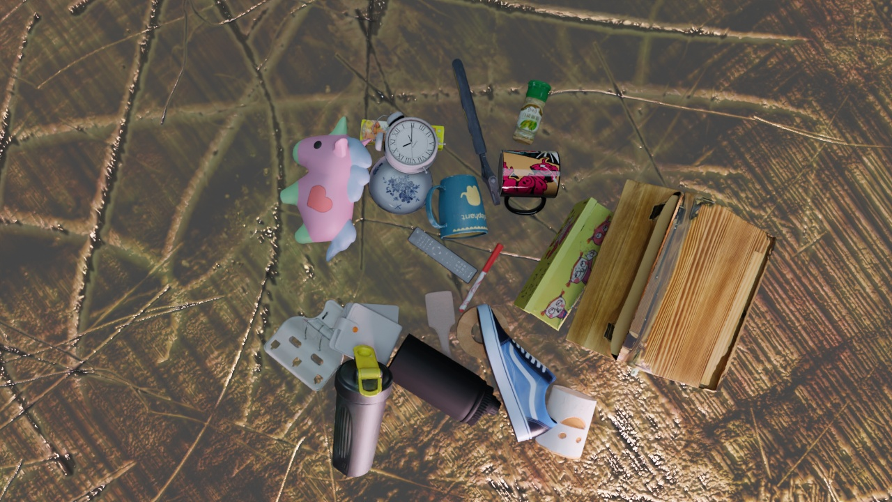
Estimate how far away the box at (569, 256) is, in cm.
110.5
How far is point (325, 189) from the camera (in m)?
1.034
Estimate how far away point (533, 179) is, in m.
1.089
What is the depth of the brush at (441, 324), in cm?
115.4
